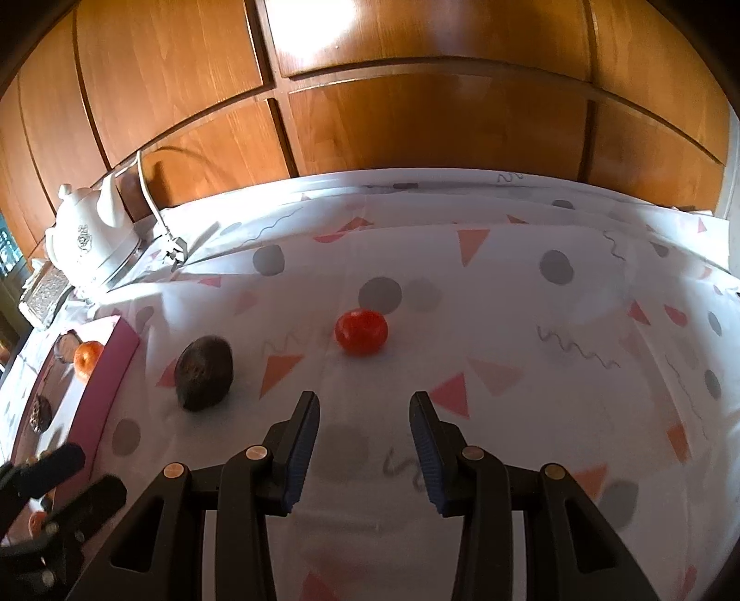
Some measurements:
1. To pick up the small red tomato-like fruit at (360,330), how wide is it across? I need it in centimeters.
About 3.0cm.
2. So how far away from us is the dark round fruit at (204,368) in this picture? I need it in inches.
About 5.7in.
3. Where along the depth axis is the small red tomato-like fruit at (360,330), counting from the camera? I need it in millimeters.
About 159mm.
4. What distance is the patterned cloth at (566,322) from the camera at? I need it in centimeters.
About 15.7cm.
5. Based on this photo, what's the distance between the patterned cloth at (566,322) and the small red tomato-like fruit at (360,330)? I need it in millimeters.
About 138mm.
